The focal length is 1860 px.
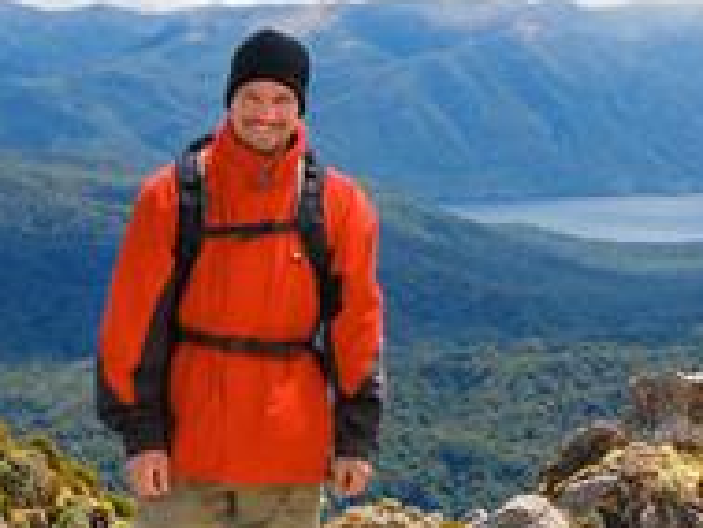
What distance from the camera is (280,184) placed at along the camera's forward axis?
29.1 ft

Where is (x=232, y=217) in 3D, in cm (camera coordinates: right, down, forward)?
(-57, -22, 882)

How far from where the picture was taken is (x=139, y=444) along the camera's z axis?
8677mm

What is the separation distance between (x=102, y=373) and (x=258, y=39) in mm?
1833

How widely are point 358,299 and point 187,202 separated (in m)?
0.93

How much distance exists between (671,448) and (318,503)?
29485mm

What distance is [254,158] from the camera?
29.1 feet

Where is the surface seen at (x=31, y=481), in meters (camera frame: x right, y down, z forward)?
(-4.74, 3.22, 27.26)

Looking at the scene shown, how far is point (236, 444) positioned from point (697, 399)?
3428 cm

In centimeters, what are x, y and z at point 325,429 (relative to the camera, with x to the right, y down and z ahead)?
(-13, 80, 896)

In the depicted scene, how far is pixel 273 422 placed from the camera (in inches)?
345

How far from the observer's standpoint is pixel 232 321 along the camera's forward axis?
28.9 ft

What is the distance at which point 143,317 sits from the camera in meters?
8.62

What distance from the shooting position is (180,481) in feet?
29.2

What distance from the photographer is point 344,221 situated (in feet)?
29.4

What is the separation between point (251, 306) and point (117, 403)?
78 cm

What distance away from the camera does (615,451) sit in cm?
3774

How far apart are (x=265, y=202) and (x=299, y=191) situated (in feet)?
0.62
